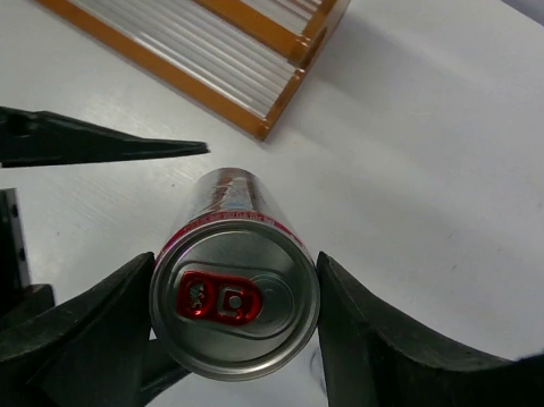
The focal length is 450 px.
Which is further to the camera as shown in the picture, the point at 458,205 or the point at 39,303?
the point at 458,205

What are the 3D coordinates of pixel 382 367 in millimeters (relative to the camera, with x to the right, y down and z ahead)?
(17, 26, 69)

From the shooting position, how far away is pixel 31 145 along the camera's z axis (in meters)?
0.141

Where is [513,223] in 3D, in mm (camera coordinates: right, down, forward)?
(291, 25, 548)

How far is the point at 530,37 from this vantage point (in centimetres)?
57.3

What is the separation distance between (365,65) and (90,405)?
53.1 centimetres

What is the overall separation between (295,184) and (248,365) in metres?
0.407

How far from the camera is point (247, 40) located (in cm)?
53.8

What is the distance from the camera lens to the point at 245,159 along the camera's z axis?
52.7 centimetres

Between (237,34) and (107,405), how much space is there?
1.663ft

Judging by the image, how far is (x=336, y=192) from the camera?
1.747 ft

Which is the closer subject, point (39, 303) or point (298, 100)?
point (39, 303)

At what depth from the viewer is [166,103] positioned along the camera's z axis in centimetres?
52.4

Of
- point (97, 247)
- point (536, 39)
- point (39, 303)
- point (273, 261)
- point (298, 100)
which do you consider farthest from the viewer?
point (536, 39)

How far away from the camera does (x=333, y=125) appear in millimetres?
540

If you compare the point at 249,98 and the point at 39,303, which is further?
the point at 249,98

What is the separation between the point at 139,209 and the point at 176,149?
34.5cm

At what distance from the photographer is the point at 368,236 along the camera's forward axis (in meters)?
0.530

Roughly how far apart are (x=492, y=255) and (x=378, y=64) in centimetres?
26.9

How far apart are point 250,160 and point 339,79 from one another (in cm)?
14.7

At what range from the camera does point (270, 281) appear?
12.7cm

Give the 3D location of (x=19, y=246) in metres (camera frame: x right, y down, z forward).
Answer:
(-0.112, 0.019, 0.192)

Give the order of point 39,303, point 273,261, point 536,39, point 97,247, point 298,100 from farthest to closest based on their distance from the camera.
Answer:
point 536,39
point 298,100
point 97,247
point 39,303
point 273,261
